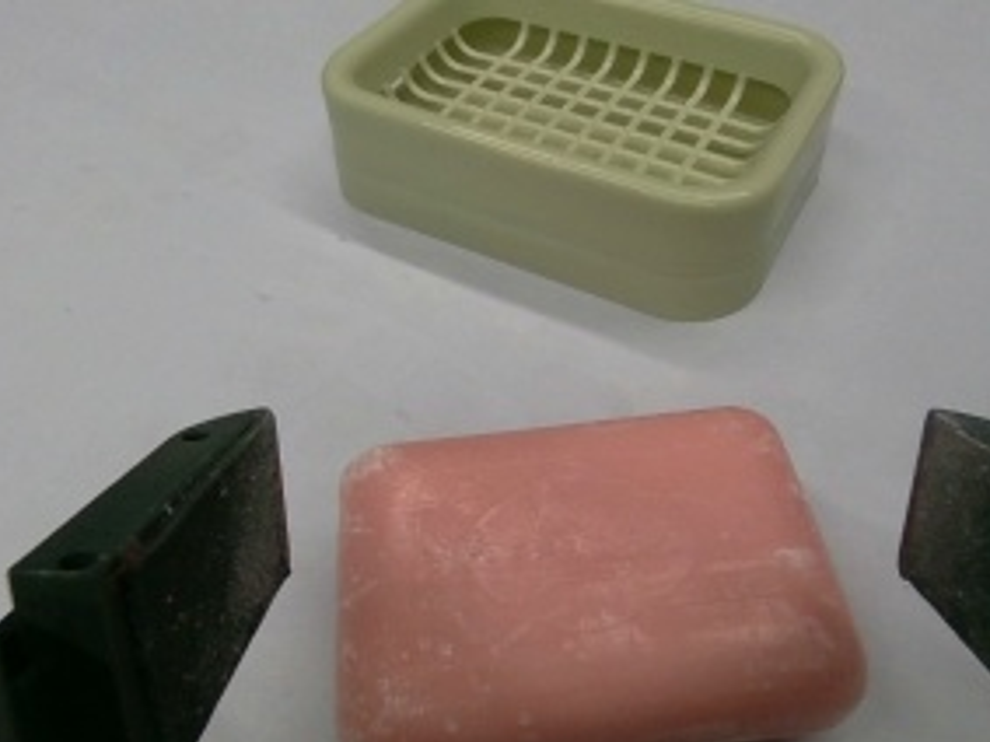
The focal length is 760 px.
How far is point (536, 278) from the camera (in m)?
0.191
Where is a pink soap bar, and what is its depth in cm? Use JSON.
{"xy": [596, 617], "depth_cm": 10.9}
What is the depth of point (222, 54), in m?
0.267
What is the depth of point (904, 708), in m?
0.128
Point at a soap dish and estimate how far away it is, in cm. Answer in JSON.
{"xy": [585, 134], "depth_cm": 20.1}
